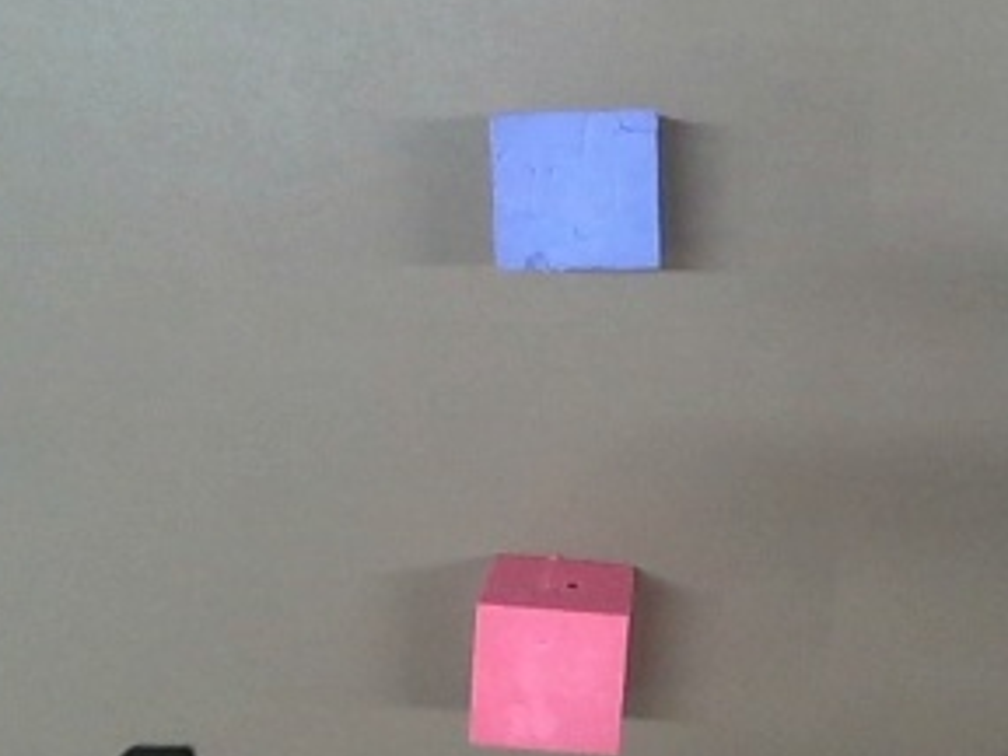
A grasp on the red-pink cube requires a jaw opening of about 0.060 meters.
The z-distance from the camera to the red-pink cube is 0.532 meters.
